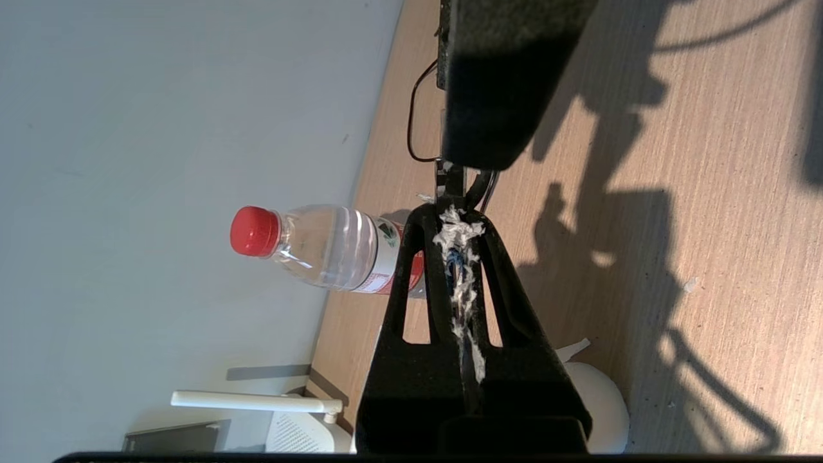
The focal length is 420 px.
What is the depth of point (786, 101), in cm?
26.6
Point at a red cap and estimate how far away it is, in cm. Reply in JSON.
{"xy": [254, 231], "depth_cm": 26.7}
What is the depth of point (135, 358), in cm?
39.3
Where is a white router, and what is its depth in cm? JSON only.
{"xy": [296, 431], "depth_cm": 47.5}
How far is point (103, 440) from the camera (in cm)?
38.3
